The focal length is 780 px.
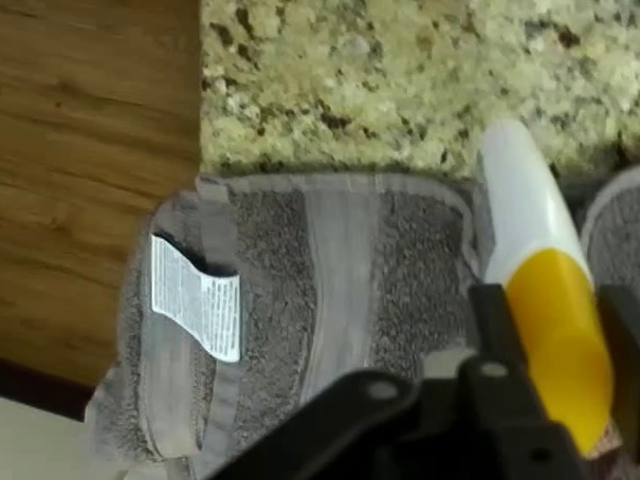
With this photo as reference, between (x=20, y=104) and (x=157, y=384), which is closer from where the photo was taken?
(x=157, y=384)

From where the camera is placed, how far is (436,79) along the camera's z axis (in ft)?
0.988

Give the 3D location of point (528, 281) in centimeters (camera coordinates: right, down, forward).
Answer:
(4.6, 0.9, 16.8)

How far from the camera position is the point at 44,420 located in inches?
87.40

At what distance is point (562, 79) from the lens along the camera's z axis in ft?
0.930

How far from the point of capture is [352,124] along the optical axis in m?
0.326

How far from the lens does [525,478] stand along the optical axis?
9.0 centimetres

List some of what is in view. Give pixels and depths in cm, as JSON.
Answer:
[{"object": "bench", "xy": [364, 32], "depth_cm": 29.9}]

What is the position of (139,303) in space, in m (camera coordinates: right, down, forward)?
(-0.096, 0.034, 0.432)

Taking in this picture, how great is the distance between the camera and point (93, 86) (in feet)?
5.160

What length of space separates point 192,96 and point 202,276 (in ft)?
3.833

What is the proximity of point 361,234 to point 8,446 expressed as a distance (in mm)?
2070

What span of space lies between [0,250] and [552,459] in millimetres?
2037

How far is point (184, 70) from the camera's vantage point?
4.849 feet

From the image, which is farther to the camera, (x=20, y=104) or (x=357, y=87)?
(x=20, y=104)

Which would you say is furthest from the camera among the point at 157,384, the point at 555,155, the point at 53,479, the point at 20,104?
the point at 53,479

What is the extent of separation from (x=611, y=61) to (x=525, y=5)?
0.038 m

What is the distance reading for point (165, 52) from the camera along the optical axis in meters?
1.469
